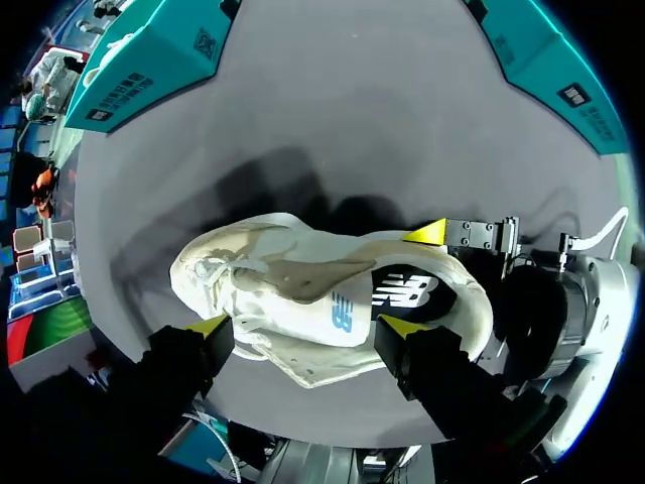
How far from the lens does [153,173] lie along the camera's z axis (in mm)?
243

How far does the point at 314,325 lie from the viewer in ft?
0.422

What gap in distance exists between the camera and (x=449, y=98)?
0.156m

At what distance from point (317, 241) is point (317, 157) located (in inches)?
3.80

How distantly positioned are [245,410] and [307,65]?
52.6 cm

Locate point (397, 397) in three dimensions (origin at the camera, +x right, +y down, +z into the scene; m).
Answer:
(0.114, 0.214, 0.217)

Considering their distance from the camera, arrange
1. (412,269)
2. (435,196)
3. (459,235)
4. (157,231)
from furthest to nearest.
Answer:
(157,231), (435,196), (412,269), (459,235)

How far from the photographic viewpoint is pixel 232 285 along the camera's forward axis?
139 mm

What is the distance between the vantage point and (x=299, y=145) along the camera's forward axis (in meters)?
0.198

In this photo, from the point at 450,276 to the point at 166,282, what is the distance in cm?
34.5

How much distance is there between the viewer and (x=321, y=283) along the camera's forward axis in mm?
107

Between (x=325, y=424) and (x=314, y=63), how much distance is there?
49.8cm

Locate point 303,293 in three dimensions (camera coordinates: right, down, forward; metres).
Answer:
(-0.005, 0.026, 0.104)

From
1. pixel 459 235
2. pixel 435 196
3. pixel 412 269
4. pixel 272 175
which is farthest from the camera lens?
pixel 272 175

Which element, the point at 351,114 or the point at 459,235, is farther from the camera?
the point at 351,114

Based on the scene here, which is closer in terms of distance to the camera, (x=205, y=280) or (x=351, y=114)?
(x=205, y=280)

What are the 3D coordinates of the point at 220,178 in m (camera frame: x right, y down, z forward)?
(-0.107, -0.071, 0.220)

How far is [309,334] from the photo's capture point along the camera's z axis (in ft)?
0.430

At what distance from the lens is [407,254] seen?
0.373ft

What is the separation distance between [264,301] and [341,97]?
0.203 metres

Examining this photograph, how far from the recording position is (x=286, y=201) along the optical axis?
8.21 inches

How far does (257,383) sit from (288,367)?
207 mm
